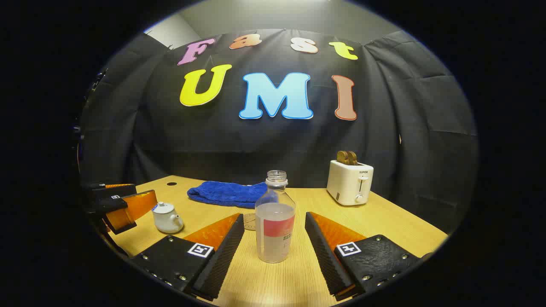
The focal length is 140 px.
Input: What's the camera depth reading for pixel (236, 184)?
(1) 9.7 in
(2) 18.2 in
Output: 2
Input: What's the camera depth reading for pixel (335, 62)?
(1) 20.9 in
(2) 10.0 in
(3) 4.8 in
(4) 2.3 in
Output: 1
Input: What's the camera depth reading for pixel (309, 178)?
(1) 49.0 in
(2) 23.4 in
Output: 2
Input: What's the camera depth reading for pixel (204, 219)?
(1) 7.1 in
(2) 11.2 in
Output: 2
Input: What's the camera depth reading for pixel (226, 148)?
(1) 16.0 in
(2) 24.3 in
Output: 2
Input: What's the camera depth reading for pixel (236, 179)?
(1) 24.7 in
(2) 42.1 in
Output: 1
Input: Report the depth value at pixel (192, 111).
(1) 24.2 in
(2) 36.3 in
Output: 1
